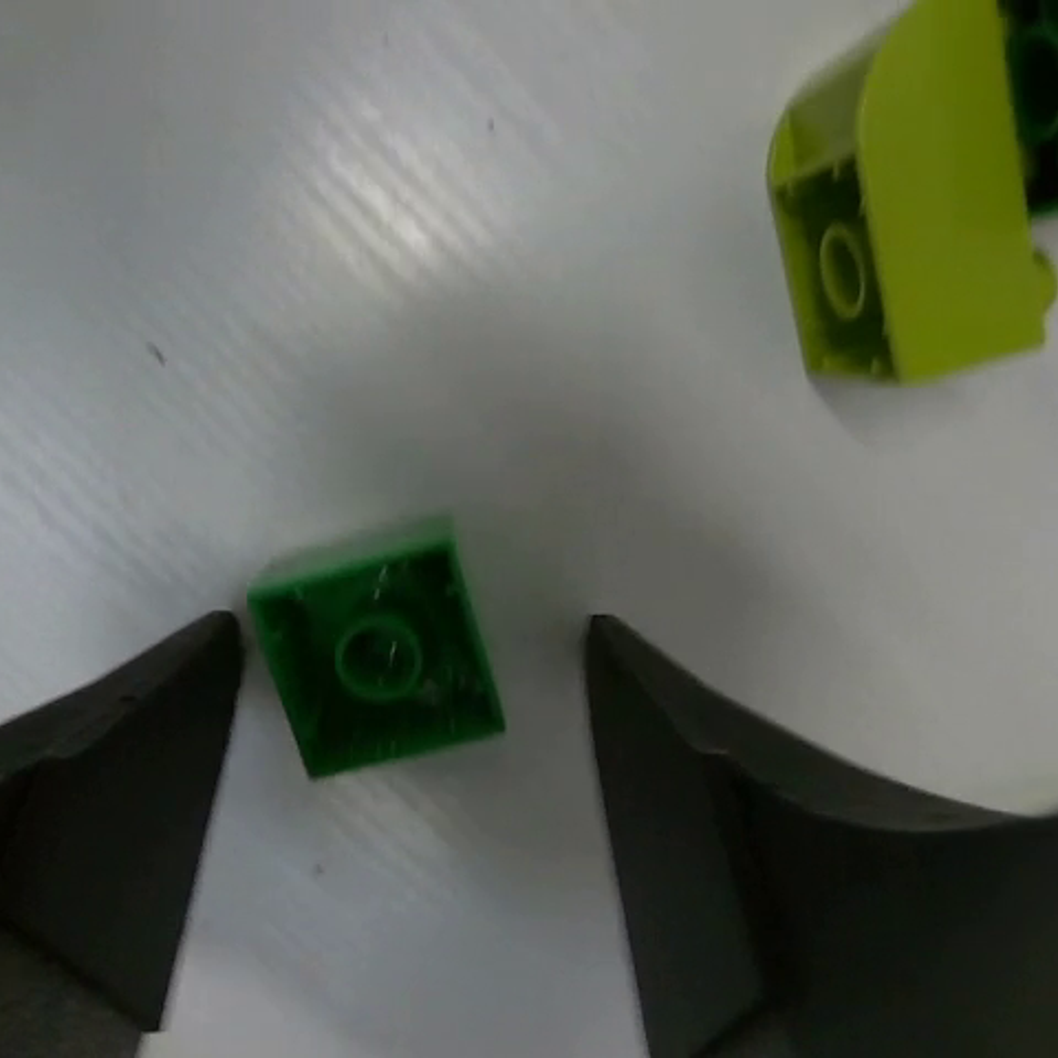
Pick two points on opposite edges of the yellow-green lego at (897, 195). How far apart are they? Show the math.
True size ~ 3.4 cm
Edges: (777, 220), (1021, 170)
Size in pixels = sqrt((1021 - 777)**2 + (220 - 170)**2) = 249 px
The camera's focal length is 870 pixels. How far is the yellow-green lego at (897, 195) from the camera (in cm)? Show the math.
Distance = focal length * true size / size in pixels = 870 * 3.4 / 249 = 11.9 cm
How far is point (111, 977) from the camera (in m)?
0.094
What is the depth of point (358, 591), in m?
0.133
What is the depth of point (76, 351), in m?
0.141
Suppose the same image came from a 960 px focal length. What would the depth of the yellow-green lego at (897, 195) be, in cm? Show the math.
Distance = focal length * true size / size in pixels = 960 * 3.4 / 249 = 13.1 cm
